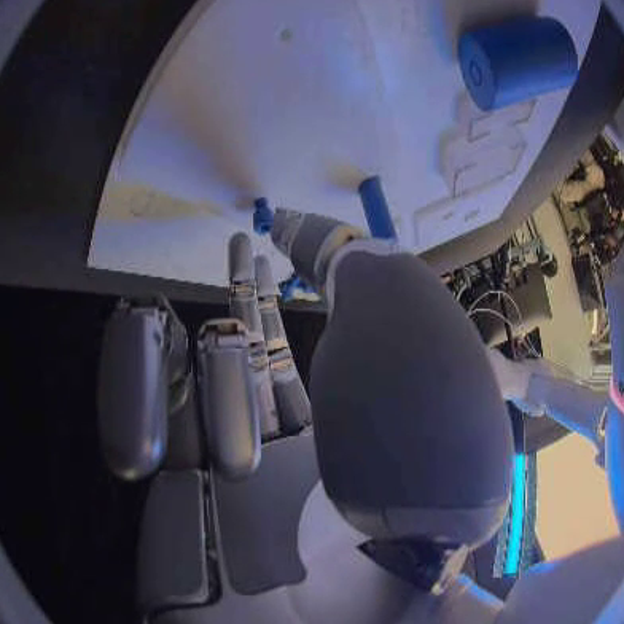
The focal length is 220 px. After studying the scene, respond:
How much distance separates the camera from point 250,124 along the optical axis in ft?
0.289

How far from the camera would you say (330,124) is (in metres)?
0.099

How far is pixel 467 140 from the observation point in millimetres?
104

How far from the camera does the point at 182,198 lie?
0.114 meters

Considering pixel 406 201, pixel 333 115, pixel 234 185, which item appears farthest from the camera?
pixel 406 201

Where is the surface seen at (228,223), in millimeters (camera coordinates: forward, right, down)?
(153, -65, -54)

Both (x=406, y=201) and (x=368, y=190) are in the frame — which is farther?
(x=406, y=201)

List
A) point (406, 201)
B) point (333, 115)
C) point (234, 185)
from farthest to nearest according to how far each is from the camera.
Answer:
point (406, 201) → point (234, 185) → point (333, 115)

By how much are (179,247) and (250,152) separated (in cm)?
10.0

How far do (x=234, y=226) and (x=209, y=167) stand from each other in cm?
5.7

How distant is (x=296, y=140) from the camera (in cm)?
10.4

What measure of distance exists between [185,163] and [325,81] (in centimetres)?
7.9

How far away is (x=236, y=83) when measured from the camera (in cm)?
6.7

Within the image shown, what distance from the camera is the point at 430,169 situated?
0.479ft

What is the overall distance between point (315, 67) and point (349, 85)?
19 mm

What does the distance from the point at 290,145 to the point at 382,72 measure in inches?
2.29

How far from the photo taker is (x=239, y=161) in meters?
0.106

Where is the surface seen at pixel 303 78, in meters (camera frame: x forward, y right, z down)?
(0.073, -0.005, -0.082)

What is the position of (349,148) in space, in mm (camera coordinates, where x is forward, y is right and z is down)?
(117, 23, -81)

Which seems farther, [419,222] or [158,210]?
[419,222]

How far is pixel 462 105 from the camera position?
9.0 centimetres

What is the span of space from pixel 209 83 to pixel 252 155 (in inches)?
1.69

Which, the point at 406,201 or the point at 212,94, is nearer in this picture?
the point at 212,94
